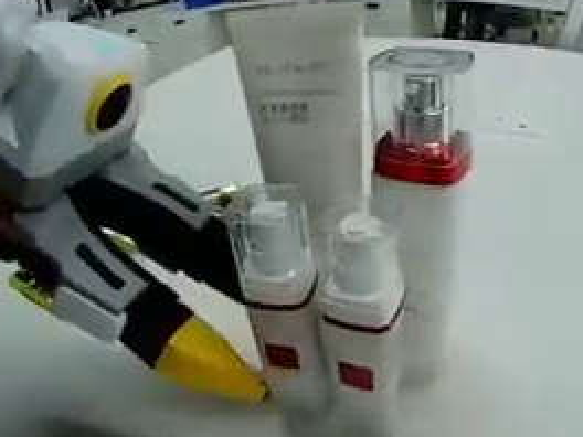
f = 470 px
(1) I want to know how far the short white bottle located at (361,292) is from the camera.
Solution: 16.9cm.
(2) How wide is the short white bottle located at (361,292) where the fingers would close on it?
Solution: 3.1cm.
